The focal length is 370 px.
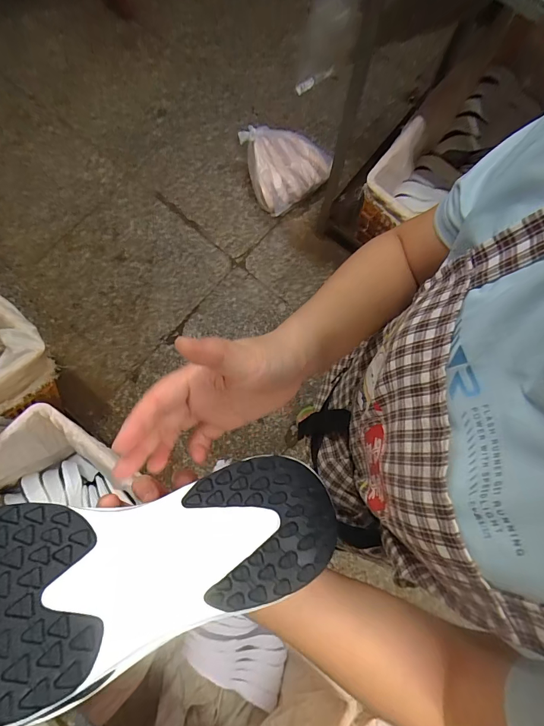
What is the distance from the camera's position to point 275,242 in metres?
1.489

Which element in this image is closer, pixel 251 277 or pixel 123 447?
pixel 123 447

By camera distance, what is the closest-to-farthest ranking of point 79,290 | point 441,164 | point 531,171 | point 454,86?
point 531,171, point 454,86, point 441,164, point 79,290

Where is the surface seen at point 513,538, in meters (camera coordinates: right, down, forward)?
(0.122, 0.088, 0.185)

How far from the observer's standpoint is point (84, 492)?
38.38 inches

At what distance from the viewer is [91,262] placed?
1449 millimetres

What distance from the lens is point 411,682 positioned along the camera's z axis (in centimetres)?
27.1

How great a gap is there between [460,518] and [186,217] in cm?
150.0

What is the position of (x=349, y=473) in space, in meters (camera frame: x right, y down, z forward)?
(0.098, 0.141, 0.467)

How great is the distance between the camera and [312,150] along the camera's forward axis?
1.497 metres

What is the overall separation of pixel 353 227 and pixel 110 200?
3.144 feet

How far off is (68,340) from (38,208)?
0.554 m

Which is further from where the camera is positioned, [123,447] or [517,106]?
[517,106]

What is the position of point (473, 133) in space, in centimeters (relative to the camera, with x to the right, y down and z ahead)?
(67.4, -76.8, 122.9)

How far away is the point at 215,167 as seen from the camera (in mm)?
1523

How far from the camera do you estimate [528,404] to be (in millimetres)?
208

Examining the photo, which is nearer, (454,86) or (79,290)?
(454,86)

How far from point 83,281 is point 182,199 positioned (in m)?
0.510

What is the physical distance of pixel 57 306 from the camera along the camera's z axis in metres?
1.383

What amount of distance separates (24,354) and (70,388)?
44.2cm

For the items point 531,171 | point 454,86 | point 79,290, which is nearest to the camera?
point 531,171

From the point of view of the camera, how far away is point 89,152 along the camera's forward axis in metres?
1.448

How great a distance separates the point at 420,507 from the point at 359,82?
1.028 meters
